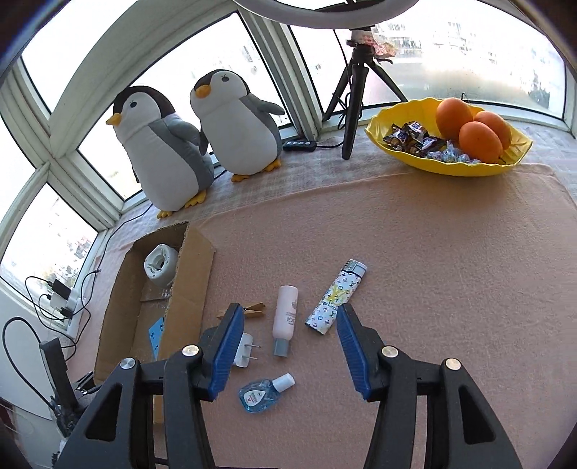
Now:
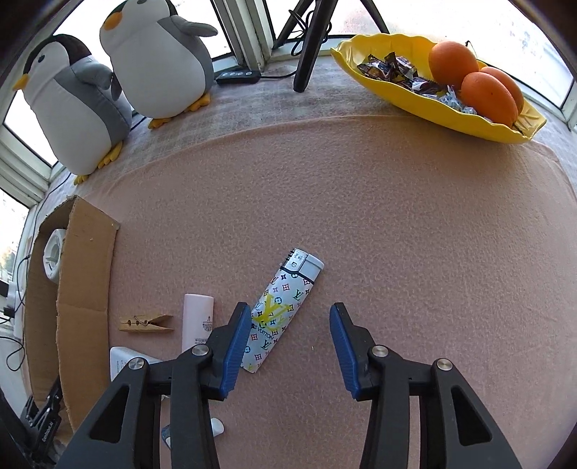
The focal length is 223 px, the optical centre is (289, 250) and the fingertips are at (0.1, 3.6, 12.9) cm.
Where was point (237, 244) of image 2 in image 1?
[313, 259]
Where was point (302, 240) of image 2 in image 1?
[353, 256]
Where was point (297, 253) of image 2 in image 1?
[351, 261]
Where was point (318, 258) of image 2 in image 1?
[363, 264]
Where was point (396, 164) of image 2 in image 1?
[412, 206]
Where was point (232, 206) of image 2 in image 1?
[309, 238]
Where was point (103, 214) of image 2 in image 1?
[206, 239]
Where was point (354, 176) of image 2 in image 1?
[384, 216]
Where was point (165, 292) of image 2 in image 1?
[260, 291]
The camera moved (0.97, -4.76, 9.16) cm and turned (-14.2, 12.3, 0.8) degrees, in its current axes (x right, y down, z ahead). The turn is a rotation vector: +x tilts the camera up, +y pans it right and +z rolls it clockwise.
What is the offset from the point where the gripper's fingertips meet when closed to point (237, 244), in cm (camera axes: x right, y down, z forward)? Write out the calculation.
Same point in image 1: (313, 259)
Lens distortion: small
Without the rotation = (313, 259) rotated by (14.2, -12.3, -0.8) degrees = (264, 203)
Parallax in y = 203 - 244 = -41 px
Pixels from centre = 203 - 250 = -47 px
Depth = (focal length · move down - pixels from centre · move ahead) / parallax = (223 · (-4.76) - (-47) · 9.16) / (-41) = (-1061.48 - (-430.52)) / (-41) = -630.96 / (-41) = 15.4 cm
Right of the camera ≈ -3.7 cm
Down from the camera ≈ -0.5 cm
From the fingertips = (right, down, depth) - fingertips = (-3.7, -0.5, 15.4) - (0.1, 3.6, 12.9) = (-3.8, -4.1, 2.5) cm
Would closing now pinch that exact spot? no
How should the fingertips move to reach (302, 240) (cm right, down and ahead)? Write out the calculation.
Same point in image 1: (353, 256)
Lens distortion: small
Without the rotation = (353, 256) rotated by (14.2, -12.3, -0.8) degrees = (304, 200)
Parallax in y = 200 - 240 = -40 px
Pixels from centre = 200 - 250 = -50 px
Depth = (focal length · move down - pixels from centre · move ahead) / parallax = (223 · (-4.76) - (-50) · 9.16) / (-40) = (-1061.48 - (-458)) / (-40) = -603.48 / (-40) = 15.1 cm
Right of the camera = (x - centre x) · depth / focal length = (302 - 289) · 15.1 / 223 = 0.9 cm
Down from the camera = (y - centre y) · depth / focal length = (240 - 250) · 15.1 / 223 = -0.7 cm
From the fingertips = (right, down, depth) - fingertips = (0.9, -0.7, 15.1) - (0.1, 3.6, 12.9) = (0.8, -4.3, 2.2) cm
Would closing now pinch that exact spot? no
